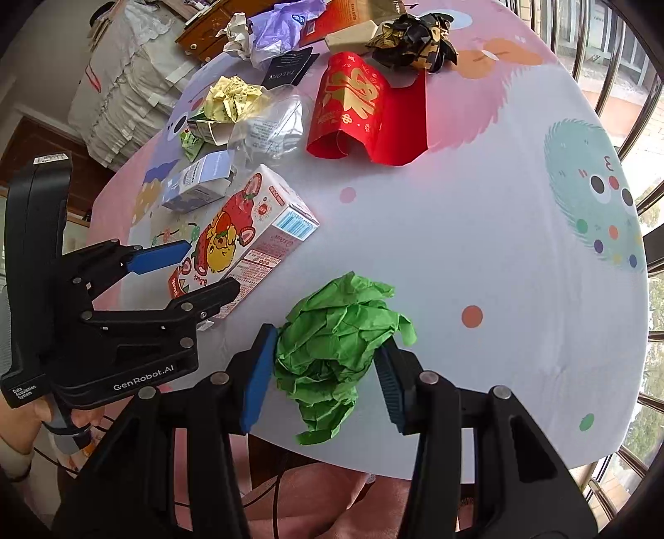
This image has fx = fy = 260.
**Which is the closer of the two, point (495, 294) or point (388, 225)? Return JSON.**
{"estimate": "point (495, 294)"}

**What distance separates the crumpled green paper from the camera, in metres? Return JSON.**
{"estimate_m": 0.104}

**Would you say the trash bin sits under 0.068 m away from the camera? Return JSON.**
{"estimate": null}

